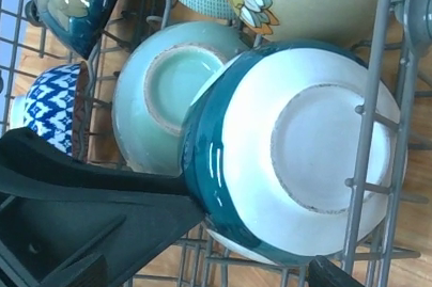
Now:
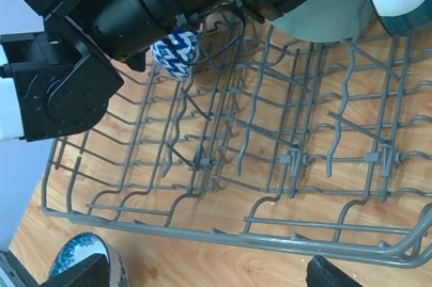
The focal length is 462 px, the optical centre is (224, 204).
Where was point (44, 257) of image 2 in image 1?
out of view
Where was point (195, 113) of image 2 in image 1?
hidden
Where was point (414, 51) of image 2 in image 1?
hidden
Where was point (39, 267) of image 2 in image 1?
out of view
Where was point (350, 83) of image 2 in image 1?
hidden
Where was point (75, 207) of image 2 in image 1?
out of view
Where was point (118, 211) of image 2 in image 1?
out of view
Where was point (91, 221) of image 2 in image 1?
out of view
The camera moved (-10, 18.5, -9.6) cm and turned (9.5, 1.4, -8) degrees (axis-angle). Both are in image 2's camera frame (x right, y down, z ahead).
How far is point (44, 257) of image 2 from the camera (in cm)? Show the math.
Match in image 1: out of view, so can't triangulate
Depth by eye ≈ 66.3 cm
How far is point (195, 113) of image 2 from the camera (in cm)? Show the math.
Match in image 1: hidden, so can't triangulate
Depth by eye ≈ 53.2 cm
